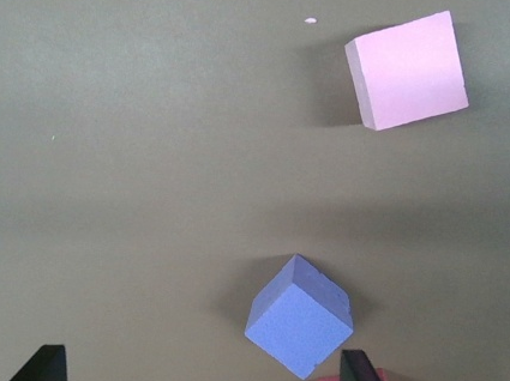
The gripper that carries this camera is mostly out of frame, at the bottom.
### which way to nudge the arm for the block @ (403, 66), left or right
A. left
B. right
B.

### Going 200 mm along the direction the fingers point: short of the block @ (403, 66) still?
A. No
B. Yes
A.

